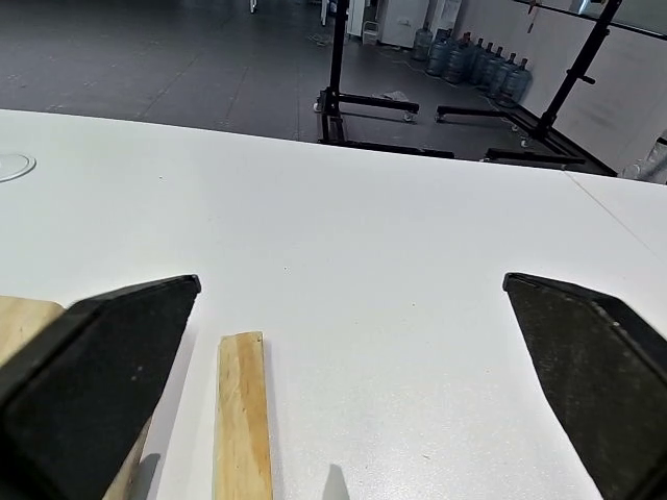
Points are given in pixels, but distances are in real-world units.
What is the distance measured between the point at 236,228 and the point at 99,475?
9.64 inches

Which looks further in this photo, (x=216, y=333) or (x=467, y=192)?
(x=467, y=192)

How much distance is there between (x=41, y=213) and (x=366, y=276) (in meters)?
0.277

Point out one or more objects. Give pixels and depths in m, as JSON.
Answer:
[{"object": "short crossbar", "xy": [242, 418], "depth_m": 0.156}]

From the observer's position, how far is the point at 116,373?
0.064 m

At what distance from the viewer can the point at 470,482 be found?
6.57 inches

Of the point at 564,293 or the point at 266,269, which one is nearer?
the point at 564,293

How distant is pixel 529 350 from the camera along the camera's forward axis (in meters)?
0.084

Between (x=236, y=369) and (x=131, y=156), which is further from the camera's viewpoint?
(x=131, y=156)

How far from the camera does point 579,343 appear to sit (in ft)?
0.222

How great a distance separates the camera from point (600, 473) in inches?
2.40

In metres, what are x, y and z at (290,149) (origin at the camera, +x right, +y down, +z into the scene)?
(-0.070, -0.151, 0.409)

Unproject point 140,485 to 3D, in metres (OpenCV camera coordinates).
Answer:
(-0.096, 0.103, 0.147)

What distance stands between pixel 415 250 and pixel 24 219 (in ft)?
1.089

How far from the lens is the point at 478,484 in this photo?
16.7cm

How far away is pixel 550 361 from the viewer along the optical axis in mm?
76

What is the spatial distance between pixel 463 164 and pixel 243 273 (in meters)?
0.361

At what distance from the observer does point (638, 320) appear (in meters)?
0.061
